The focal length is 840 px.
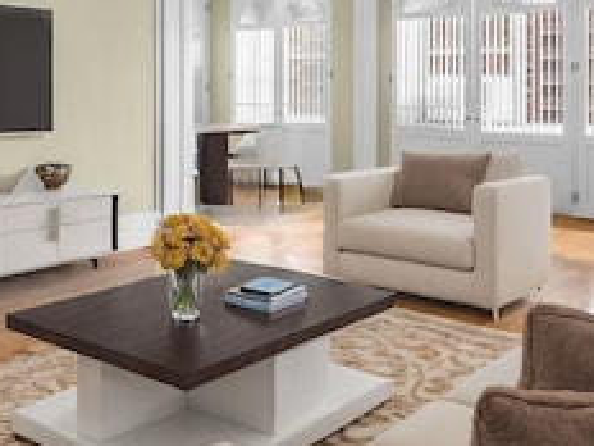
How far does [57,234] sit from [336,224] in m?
1.60

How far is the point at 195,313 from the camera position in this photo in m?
2.76

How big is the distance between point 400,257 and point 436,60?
4.19m

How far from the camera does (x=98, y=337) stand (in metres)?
2.57

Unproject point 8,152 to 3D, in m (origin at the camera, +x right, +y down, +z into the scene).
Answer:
(-1.77, -0.43, 4.97)

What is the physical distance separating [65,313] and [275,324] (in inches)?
27.4

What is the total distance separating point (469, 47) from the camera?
8.10m

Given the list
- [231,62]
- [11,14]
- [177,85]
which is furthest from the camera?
[231,62]

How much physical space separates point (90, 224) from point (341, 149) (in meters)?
4.46

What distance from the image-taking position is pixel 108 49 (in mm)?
5550

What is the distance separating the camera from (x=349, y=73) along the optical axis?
8.87 m

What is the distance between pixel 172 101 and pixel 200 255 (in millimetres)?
3556

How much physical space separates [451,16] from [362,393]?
5.84m

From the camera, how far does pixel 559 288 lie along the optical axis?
5.16 m

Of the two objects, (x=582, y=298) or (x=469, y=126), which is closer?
(x=582, y=298)

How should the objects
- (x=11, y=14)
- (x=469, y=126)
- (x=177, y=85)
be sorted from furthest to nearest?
(x=469, y=126) → (x=177, y=85) → (x=11, y=14)

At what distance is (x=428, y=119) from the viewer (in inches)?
334

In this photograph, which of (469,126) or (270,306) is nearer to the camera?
(270,306)

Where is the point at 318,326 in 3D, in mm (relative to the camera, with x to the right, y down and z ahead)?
(55, 318, 2771)

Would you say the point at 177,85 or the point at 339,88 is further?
the point at 339,88

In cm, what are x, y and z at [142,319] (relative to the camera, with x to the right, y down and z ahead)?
(-51, 31, 277)

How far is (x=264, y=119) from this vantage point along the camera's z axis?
31.7 ft

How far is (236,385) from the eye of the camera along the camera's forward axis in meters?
2.80
